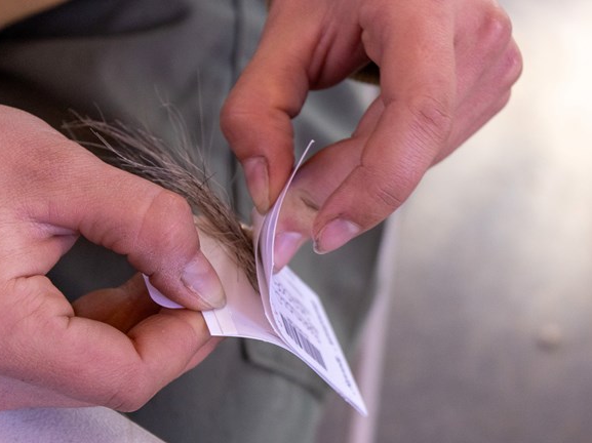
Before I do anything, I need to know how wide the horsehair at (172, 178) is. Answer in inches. 0.5 inches.
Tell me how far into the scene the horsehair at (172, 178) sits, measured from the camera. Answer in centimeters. 29.4 centimeters.
